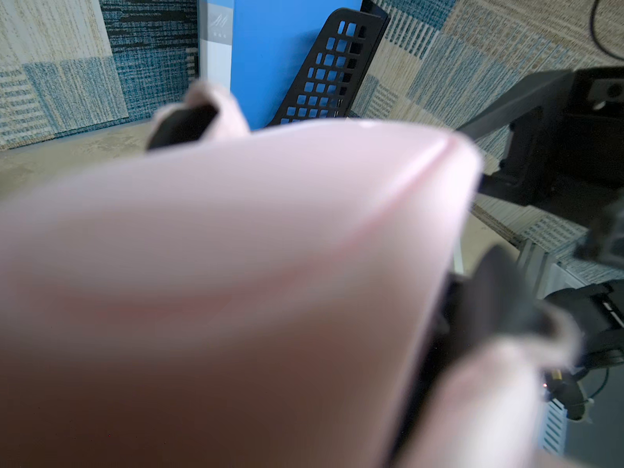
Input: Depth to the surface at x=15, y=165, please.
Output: about 37.2 cm
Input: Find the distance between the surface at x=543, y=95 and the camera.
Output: about 13.2 cm
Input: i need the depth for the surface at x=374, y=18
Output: about 36.9 cm
